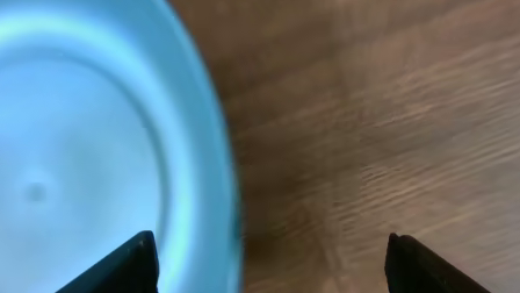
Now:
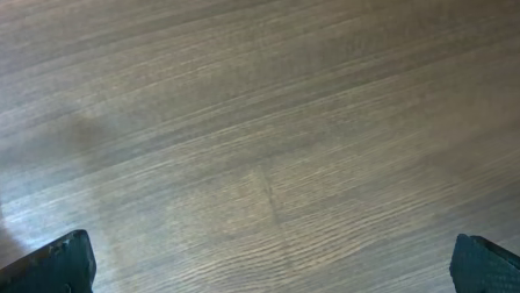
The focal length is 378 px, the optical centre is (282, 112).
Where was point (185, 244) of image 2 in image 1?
out of view
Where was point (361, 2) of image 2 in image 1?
out of view
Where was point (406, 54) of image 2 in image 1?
out of view
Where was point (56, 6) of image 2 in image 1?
out of view
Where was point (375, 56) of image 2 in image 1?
out of view
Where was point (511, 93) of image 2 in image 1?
out of view
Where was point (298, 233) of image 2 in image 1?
out of view
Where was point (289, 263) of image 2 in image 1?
out of view
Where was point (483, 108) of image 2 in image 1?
out of view
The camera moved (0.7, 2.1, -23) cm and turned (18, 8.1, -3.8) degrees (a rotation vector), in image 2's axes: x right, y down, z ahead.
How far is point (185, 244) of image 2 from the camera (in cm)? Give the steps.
Same point in image 1: out of view, so can't triangulate
Depth ≈ 32.6 cm
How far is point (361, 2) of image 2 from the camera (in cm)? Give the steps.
Same point in image 1: out of view, so can't triangulate
Depth ≈ 40.4 cm
